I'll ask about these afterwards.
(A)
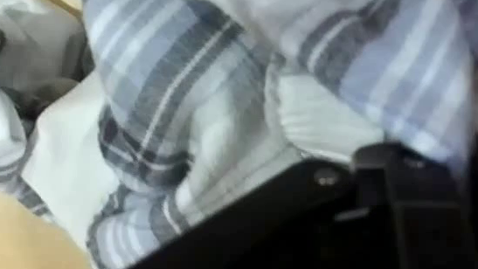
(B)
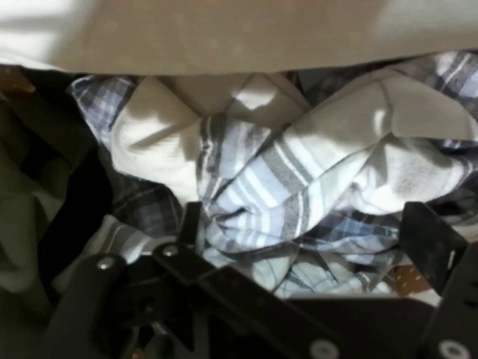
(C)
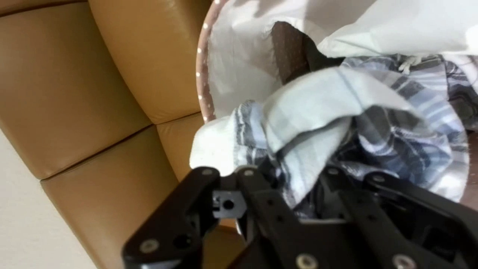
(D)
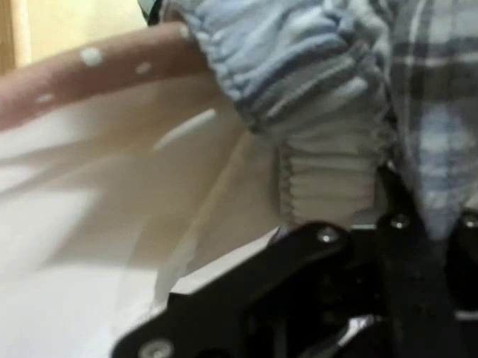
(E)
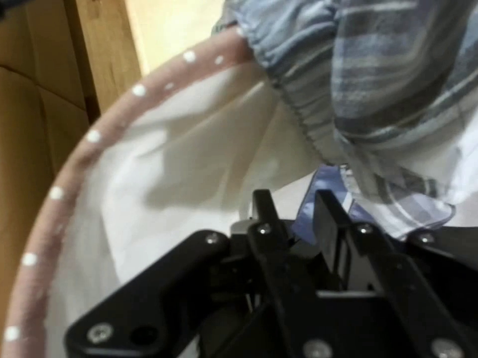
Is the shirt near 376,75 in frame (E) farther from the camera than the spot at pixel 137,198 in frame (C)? No.
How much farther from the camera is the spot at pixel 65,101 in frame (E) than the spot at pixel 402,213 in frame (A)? 83.5 centimetres.
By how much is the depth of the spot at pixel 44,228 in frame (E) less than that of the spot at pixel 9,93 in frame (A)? 15.0 centimetres.
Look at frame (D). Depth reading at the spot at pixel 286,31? About 14.7 centimetres.
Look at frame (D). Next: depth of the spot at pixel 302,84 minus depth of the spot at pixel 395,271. About 5.3 centimetres.
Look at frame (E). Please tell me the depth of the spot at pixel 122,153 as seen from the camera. About 17.1 centimetres.
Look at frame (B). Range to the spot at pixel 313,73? About 19.8 centimetres.
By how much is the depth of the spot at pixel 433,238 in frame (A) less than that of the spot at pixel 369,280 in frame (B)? 13.3 centimetres.
